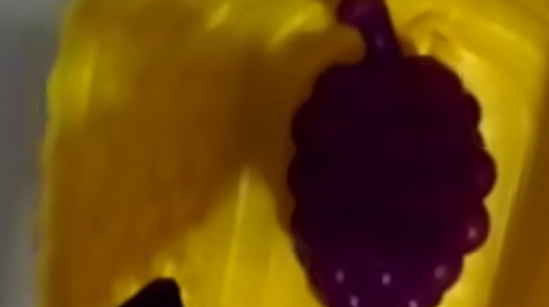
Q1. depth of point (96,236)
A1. Around 158 millimetres.

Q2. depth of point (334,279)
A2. Around 210 millimetres.

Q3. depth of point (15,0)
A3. Around 246 millimetres.

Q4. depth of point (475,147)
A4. Around 192 millimetres.

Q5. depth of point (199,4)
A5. Around 166 millimetres.

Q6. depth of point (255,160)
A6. Around 237 millimetres.

